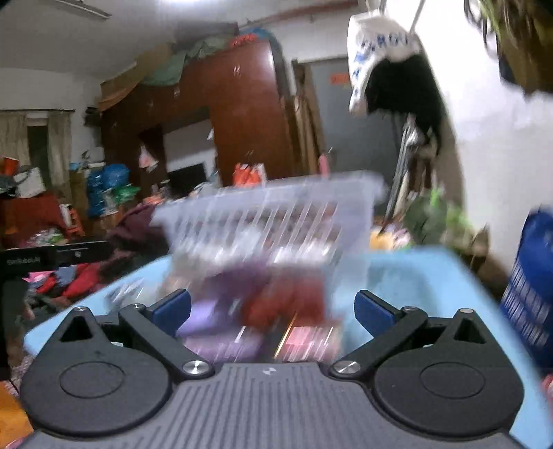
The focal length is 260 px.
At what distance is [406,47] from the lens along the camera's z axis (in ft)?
3.305

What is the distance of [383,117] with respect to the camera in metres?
2.390

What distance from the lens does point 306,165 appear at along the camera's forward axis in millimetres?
2743

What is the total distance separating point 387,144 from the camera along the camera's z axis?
2.460 metres

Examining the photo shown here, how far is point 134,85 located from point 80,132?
1236mm

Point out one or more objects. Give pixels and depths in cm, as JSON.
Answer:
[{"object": "brown wardrobe", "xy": [242, 114], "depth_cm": 246.3}]

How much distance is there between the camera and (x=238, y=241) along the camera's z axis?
0.285m

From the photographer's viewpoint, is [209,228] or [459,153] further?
[459,153]

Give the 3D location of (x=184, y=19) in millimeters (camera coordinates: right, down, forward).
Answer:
(-1173, -2774, 2347)

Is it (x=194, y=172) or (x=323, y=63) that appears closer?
(x=323, y=63)

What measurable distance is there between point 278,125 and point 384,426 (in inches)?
102.19

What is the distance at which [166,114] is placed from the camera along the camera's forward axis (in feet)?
8.872

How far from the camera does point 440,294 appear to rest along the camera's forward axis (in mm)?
253

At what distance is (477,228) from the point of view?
851 millimetres

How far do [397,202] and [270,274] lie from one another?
1772 millimetres

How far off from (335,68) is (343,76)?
0.427ft

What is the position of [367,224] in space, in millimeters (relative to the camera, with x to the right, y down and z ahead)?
(96, -8, 255)

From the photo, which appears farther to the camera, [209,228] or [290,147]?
[290,147]
